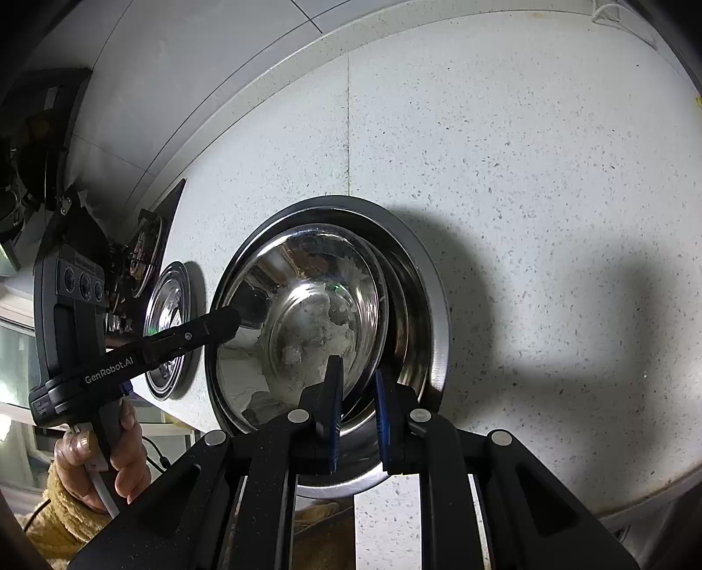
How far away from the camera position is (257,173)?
31.0cm

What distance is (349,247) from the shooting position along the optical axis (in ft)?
0.429

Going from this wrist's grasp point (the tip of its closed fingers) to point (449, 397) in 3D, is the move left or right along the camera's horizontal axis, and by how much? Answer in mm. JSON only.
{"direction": "right", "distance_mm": 57}

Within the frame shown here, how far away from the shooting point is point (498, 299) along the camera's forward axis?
142mm

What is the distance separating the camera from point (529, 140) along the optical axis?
5.76 inches

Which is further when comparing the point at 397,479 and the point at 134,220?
the point at 134,220

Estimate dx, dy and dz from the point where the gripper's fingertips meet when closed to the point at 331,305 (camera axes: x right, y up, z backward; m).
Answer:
(-0.012, 0.030, -0.020)

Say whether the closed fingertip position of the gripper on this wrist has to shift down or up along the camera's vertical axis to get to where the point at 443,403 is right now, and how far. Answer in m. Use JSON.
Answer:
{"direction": "down", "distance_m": 0.028}

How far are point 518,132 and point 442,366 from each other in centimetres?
18.9

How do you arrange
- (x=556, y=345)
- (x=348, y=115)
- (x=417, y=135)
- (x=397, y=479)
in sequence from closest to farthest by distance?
(x=556, y=345)
(x=397, y=479)
(x=417, y=135)
(x=348, y=115)

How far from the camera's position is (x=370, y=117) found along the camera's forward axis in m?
0.233

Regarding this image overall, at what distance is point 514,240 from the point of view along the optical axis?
5.64 inches

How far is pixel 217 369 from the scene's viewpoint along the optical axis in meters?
0.151

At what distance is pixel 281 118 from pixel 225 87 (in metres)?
0.186

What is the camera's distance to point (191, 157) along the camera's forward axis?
49.9 centimetres

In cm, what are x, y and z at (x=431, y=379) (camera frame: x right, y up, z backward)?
(3.2, -3.4, -10.0)

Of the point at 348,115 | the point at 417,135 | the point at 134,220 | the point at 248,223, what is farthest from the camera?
the point at 134,220

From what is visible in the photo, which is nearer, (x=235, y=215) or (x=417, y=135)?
(x=417, y=135)

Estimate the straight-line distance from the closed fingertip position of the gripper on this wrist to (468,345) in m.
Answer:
0.069

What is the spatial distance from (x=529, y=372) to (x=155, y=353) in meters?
0.210

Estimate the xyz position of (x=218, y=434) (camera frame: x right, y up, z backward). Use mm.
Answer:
(-39, -41, -64)

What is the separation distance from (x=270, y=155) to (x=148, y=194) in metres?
0.595

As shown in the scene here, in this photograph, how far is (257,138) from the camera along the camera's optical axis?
345mm

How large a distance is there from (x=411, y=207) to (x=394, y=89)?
16.4 cm

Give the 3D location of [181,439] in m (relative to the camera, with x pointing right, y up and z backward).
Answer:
(-1.219, -1.042, -1.437)

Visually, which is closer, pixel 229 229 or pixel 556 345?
pixel 556 345

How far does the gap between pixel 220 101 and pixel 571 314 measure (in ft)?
1.992
